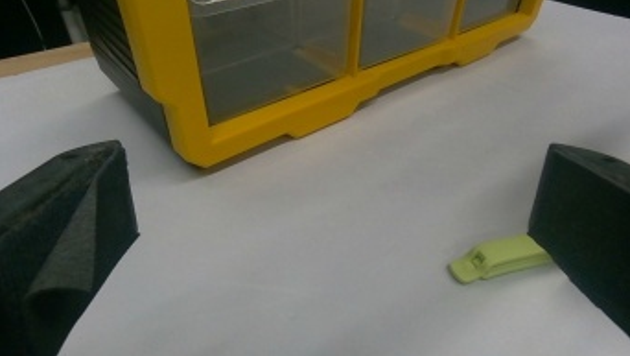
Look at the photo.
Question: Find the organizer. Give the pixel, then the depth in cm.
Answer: [319, 43], 25.9 centimeters

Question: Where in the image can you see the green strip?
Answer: [498, 261]

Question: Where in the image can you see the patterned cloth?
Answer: not in this picture

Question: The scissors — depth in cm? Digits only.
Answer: can't see any scissors

